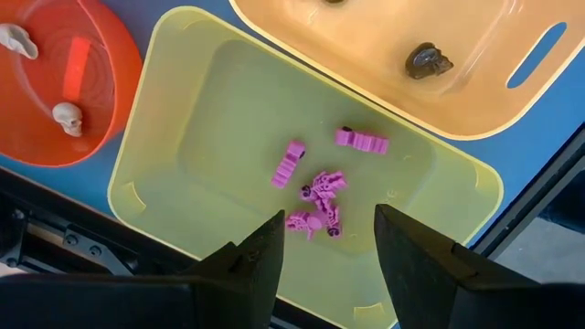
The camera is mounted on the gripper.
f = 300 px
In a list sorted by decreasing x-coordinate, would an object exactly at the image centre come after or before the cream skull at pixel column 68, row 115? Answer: before
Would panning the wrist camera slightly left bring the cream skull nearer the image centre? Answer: yes
